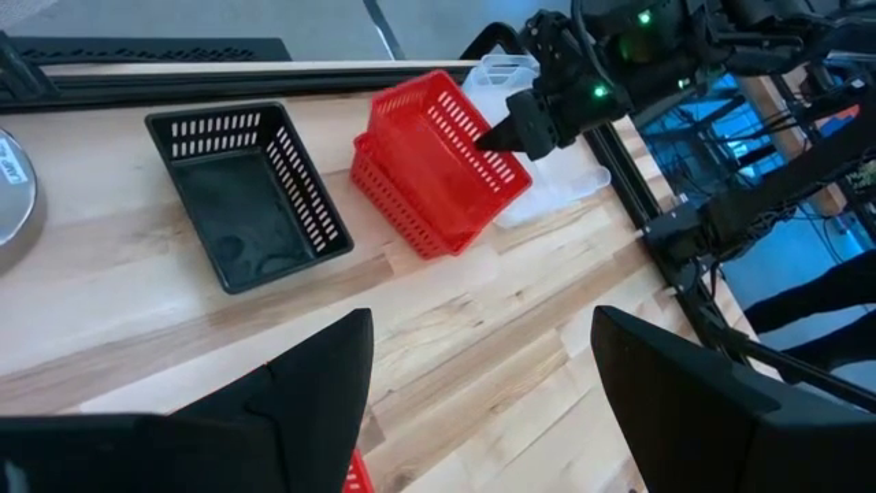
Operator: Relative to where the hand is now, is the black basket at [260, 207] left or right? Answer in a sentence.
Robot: To grasp the black basket at [260, 207], the jaws have to slide left.
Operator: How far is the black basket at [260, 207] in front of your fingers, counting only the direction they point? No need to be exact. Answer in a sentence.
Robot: Counting only the direction the gripper points, the black basket at [260, 207] is ahead of the jaw tips by 0.31 metres.
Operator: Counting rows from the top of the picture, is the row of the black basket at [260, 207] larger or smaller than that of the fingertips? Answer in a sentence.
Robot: The row number is smaller for the black basket at [260, 207].
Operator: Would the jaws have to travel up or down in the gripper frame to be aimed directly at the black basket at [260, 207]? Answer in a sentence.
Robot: For pointing at the black basket at [260, 207], the required vertical shift in the tool frame is down.
